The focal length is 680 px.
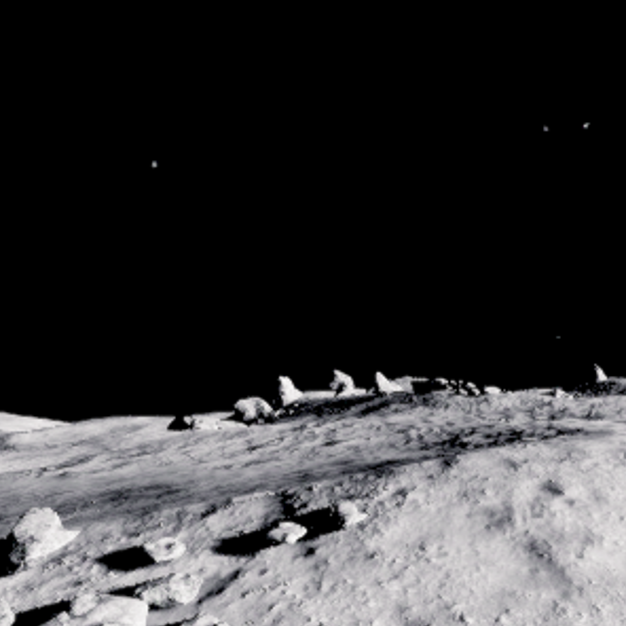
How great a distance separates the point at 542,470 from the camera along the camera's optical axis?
36.0 feet

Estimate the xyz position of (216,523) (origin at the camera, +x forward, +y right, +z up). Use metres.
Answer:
(9.41, -1.36, -3.06)

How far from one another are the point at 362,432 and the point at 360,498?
17.2 metres

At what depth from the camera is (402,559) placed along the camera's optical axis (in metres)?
8.02

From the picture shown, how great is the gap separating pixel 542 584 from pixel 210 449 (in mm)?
19813

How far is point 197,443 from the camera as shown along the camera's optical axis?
91.1 feet

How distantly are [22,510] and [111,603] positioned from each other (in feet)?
23.7

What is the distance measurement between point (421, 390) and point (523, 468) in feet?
127

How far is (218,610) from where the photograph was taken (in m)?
7.14

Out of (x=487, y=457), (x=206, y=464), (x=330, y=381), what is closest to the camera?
(x=487, y=457)

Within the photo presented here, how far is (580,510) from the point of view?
927cm

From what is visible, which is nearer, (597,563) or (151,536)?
(597,563)

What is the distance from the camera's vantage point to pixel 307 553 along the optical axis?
8358mm

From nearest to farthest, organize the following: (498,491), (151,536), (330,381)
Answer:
(151,536), (498,491), (330,381)

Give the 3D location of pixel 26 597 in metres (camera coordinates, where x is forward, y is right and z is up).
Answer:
(7.60, -3.28, -3.32)

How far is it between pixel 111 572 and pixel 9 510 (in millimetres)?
6236

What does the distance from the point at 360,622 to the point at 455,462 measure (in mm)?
5280

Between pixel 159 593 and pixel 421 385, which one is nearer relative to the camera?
pixel 159 593

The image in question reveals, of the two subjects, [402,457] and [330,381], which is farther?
[330,381]

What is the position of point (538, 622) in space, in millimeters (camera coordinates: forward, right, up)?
(6511, 2293, -3190)

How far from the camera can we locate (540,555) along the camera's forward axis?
26.1 feet

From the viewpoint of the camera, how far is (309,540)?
871cm

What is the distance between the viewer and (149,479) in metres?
17.7
